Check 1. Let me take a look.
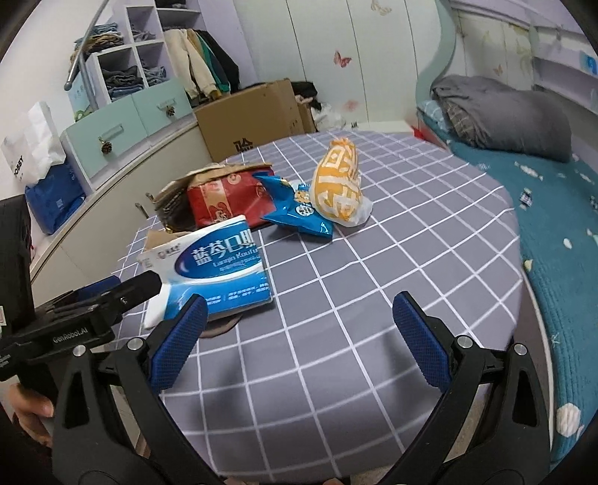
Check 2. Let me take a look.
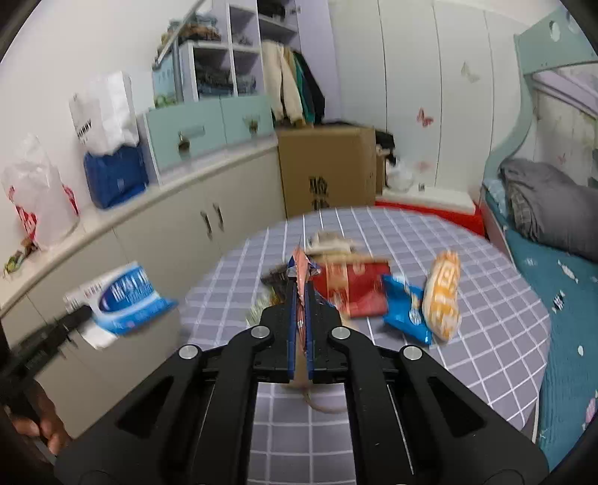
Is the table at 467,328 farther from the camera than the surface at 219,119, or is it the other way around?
surface at 219,119
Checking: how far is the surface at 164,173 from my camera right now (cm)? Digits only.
76.1
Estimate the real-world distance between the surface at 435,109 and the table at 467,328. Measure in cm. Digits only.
154.6
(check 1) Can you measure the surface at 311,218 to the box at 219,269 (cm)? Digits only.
9.8
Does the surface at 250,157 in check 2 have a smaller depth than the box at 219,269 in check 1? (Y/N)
N
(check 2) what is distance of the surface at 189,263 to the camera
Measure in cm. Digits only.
81.9
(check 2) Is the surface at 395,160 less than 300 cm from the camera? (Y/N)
Y
